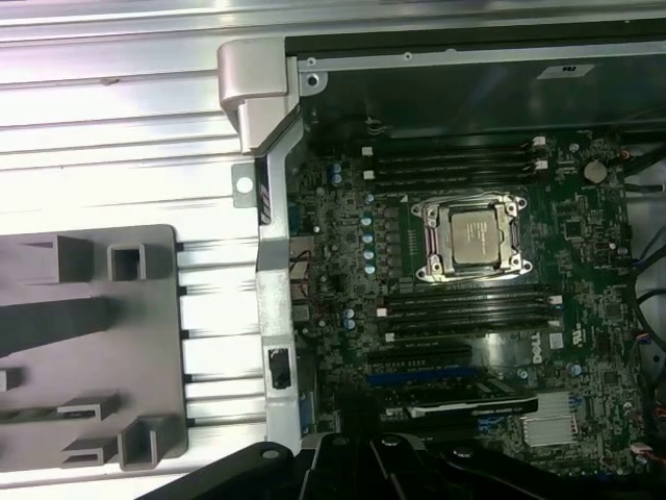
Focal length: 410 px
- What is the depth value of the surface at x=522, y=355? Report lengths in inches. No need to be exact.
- 14 in
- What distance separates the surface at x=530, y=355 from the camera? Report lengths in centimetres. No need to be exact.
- 36 cm
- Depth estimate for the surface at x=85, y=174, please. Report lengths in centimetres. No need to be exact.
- 38 cm
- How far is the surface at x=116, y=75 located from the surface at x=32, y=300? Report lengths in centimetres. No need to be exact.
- 22 cm
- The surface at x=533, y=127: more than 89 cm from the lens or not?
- No
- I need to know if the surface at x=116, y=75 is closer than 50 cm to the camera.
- Yes
